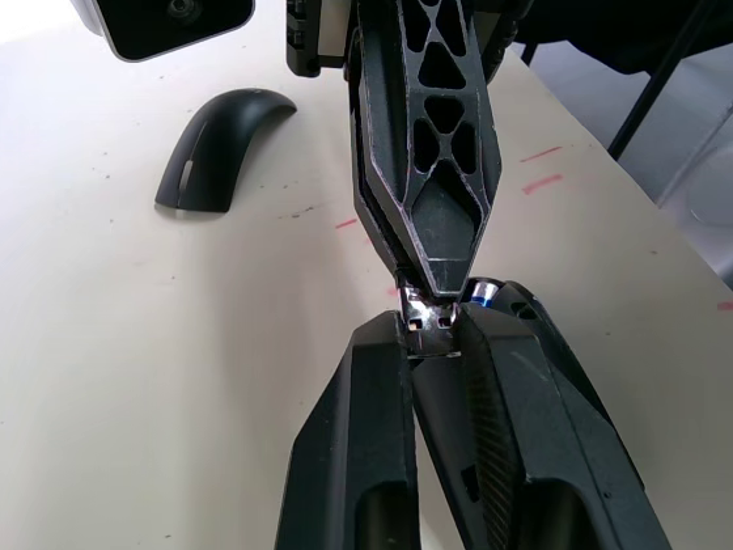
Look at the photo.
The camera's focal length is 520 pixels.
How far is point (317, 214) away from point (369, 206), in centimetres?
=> 15.8 centimetres
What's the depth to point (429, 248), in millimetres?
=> 106 millimetres
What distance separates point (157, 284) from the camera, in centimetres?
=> 27.5 centimetres
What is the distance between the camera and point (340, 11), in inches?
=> 4.8 inches
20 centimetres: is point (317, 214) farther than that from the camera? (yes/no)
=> Yes
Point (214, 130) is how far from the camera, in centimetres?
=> 31.1 centimetres
